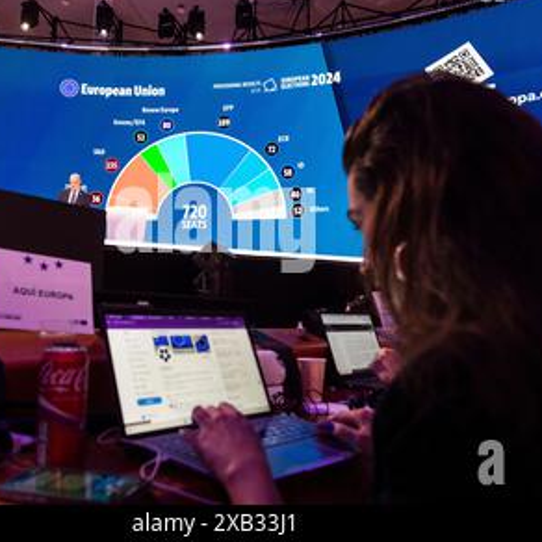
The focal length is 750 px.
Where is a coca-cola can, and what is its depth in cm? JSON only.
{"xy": [62, 407], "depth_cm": 83.9}
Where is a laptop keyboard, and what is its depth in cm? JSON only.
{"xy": [262, 425], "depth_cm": 103.4}
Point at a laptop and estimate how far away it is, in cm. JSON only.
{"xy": [201, 379], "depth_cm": 104.4}
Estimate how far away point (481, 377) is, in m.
0.65
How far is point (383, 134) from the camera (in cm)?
80.5
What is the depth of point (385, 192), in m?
0.79
